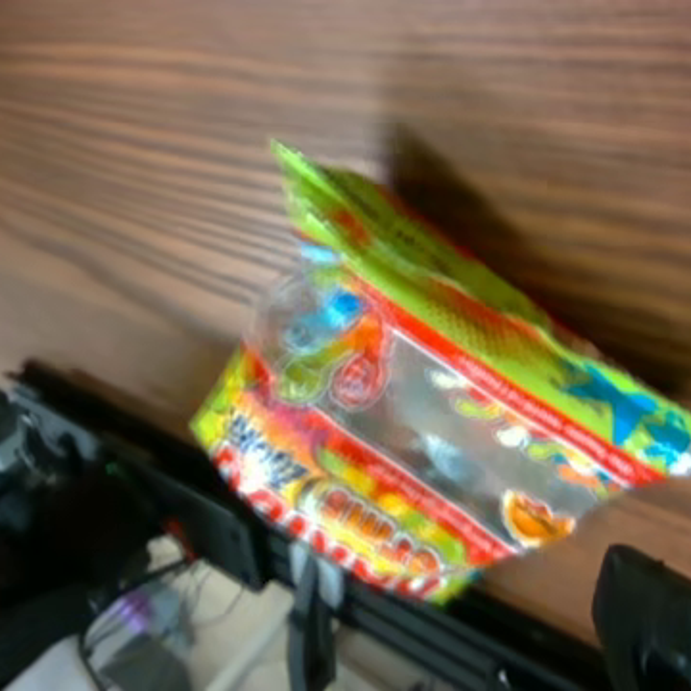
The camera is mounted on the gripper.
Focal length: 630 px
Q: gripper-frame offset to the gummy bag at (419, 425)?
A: Right 4.0 cm / down 3.7 cm / forward 10.2 cm.
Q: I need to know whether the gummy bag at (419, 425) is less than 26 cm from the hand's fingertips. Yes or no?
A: Yes.
